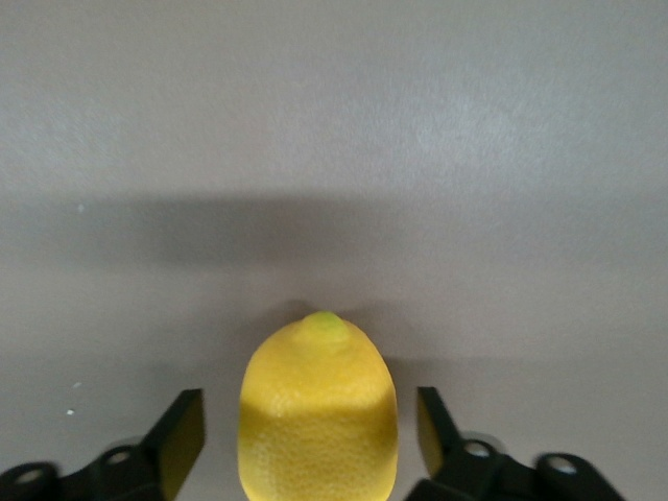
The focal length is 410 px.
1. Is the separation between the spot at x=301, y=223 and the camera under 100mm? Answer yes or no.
No
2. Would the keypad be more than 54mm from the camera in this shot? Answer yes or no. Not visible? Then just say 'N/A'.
N/A
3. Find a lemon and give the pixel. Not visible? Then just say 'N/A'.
x=318, y=418
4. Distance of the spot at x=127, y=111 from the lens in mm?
170mm
